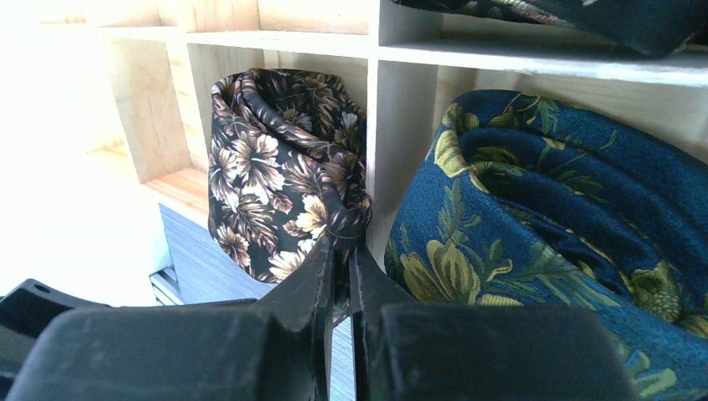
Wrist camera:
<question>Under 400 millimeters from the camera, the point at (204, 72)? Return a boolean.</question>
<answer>True</answer>
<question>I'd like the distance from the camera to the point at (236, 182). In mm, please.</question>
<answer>Approximately 155 millimeters.</answer>
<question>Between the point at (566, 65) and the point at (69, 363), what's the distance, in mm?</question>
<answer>Approximately 95 millimeters.</answer>
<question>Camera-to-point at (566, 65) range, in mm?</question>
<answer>Approximately 77 millimeters.</answer>
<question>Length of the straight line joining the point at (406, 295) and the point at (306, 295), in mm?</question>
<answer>Approximately 24 millimeters.</answer>
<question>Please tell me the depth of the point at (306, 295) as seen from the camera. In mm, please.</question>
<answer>Approximately 87 millimeters.</answer>
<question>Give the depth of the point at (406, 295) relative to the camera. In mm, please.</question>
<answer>Approximately 89 millimeters.</answer>
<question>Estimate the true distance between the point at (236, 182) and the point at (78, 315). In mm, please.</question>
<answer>Approximately 125 millimeters.</answer>
